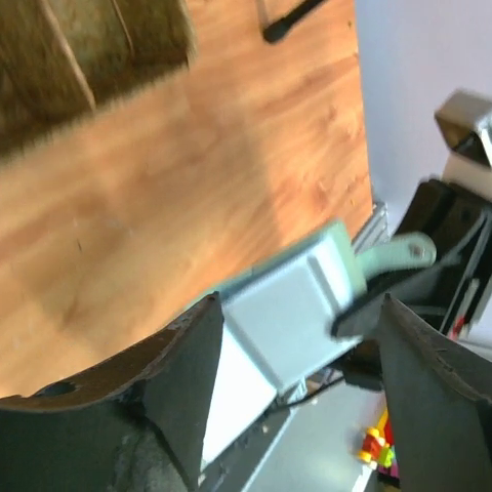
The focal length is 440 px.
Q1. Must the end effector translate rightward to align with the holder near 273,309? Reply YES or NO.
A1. NO

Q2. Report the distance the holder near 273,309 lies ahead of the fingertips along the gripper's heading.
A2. 5.2 centimetres

